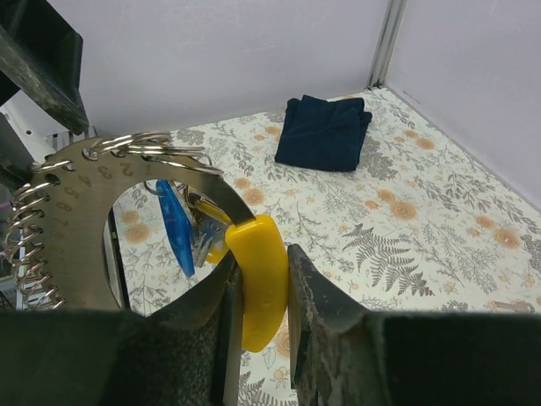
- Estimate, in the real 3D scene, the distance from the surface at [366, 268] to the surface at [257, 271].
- 43.9 cm
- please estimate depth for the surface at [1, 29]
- 10.2 cm
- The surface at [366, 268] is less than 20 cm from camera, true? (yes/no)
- No
